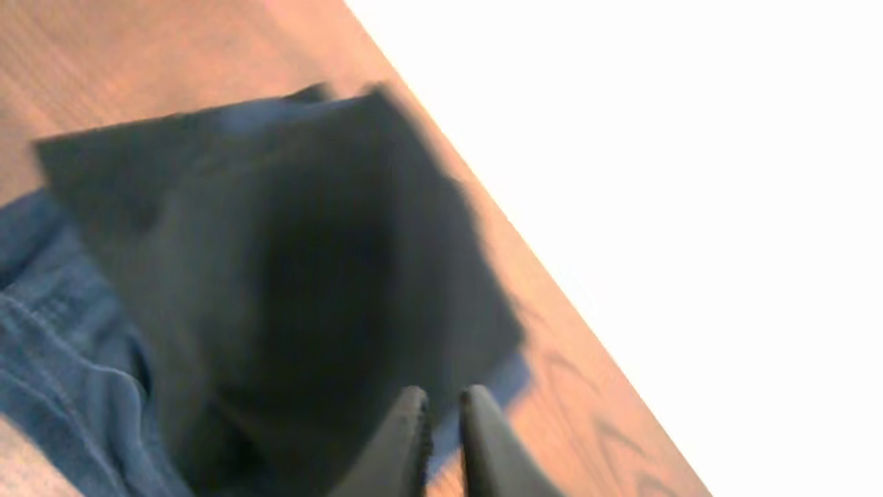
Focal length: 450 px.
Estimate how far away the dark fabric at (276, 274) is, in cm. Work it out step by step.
Actual size ≈ 18.0 cm
Opposite edges: (144, 334), (458, 192)
Apparent size = √((458 - 144)² + (334 - 192)²) = 345 px
Depth = focal length · actual size / apparent size = 450 · 18.0 / 345 = 23.5 cm
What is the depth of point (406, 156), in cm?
26.2
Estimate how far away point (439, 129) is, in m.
0.553
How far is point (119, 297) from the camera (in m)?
0.207
